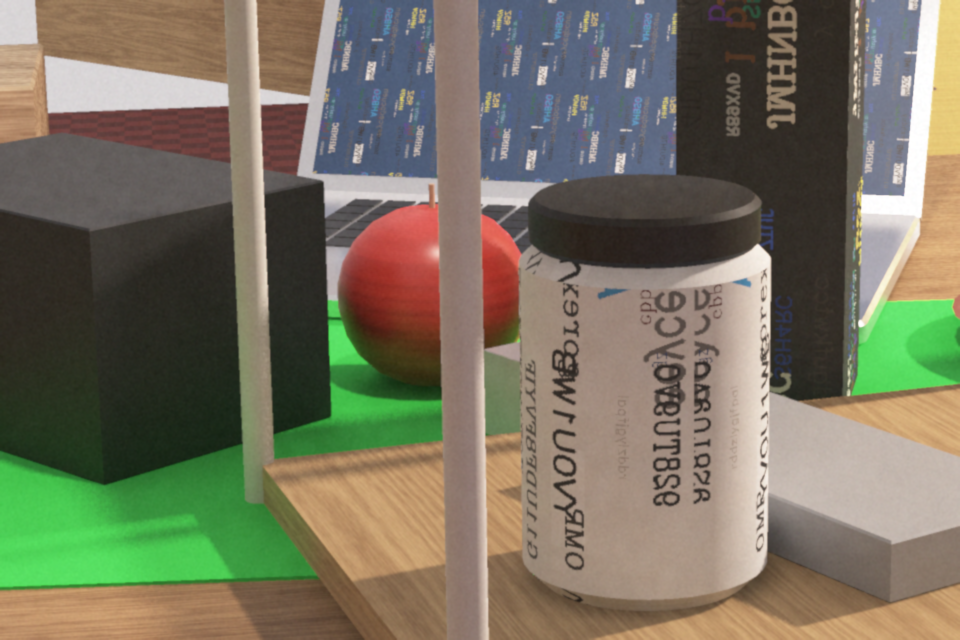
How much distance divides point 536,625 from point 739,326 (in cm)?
10.9

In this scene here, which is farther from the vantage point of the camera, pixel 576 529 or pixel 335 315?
pixel 335 315

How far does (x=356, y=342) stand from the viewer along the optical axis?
3.446 feet

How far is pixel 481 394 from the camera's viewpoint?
2.155 feet

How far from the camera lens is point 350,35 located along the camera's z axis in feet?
4.716

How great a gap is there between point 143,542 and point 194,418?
0.098 meters

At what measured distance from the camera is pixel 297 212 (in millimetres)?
991

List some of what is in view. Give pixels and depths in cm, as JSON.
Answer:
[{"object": "box", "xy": [146, 306], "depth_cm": 94.3}]

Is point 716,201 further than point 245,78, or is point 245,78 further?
point 245,78

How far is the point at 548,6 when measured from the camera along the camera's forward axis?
141.3 centimetres

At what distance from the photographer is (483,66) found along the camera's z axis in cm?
141.1

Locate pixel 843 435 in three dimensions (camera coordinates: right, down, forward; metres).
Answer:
(0.126, 0.040, 0.872)

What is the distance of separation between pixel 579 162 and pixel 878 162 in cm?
16.3

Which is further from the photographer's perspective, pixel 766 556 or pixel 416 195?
pixel 416 195

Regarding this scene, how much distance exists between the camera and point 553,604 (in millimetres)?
776

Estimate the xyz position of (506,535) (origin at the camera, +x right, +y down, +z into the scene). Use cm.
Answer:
(0.9, 7.2, 83.8)

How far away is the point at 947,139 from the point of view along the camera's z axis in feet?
7.817

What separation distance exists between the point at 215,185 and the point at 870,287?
0.341 meters
